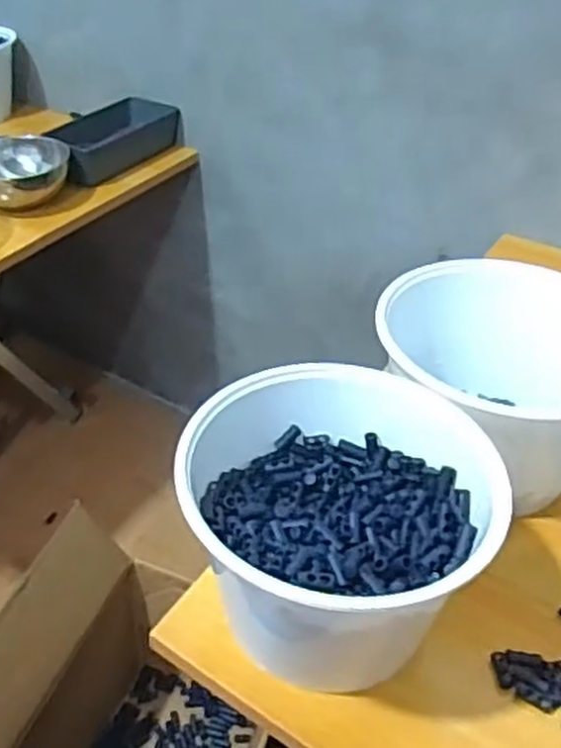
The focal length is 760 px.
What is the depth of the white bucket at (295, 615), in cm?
44.0
